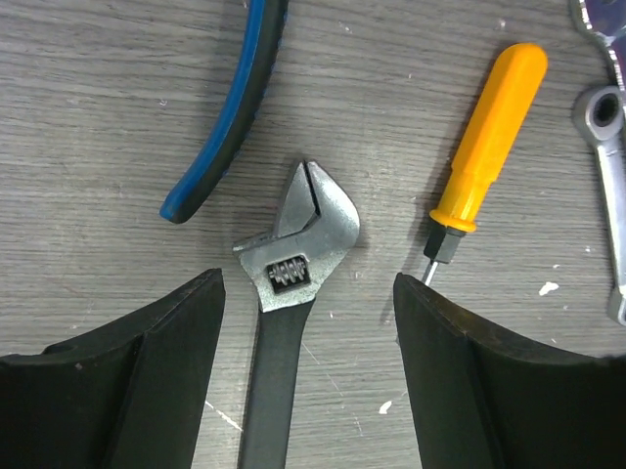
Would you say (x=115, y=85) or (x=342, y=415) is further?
(x=342, y=415)

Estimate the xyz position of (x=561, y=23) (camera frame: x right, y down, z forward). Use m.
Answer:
(0.097, -0.083, 0.148)

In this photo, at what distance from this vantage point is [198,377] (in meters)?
0.116

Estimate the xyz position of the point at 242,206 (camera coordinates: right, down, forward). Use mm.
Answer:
(-28, -12, 150)

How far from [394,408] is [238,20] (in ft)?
0.651

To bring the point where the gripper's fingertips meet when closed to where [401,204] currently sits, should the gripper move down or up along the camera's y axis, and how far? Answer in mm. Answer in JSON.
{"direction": "up", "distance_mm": 30}

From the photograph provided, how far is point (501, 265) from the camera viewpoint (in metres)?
0.187

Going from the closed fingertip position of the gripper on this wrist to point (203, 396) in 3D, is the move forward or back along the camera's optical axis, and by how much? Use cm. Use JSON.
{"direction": "back", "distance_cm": 2.7}

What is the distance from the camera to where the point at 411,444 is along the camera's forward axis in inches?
8.77

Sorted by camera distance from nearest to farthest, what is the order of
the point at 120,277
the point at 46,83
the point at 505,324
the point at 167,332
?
the point at 167,332 → the point at 46,83 → the point at 120,277 → the point at 505,324

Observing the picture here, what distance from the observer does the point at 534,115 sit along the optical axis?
0.161 meters

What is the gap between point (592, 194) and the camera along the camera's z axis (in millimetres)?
182

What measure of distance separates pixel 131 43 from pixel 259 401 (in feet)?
0.516

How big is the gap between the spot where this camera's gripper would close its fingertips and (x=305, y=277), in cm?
0.9

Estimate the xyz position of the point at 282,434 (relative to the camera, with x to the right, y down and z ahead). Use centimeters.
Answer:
(-1.6, 10.2, 19.5)

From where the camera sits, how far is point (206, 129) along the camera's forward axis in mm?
137

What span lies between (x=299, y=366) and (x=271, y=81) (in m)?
0.128

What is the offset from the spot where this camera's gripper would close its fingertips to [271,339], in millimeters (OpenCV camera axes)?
(-16, 29, 19)

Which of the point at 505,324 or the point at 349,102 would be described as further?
the point at 505,324

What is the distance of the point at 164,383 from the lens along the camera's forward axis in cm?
8.9

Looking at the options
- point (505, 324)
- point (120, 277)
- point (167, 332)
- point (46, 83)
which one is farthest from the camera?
point (505, 324)

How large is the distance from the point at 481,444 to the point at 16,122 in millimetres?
161

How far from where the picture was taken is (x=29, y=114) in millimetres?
125

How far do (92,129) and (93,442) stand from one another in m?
0.104

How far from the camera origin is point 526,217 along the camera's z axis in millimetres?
179

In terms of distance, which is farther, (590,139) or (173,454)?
(590,139)

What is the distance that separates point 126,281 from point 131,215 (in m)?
0.028
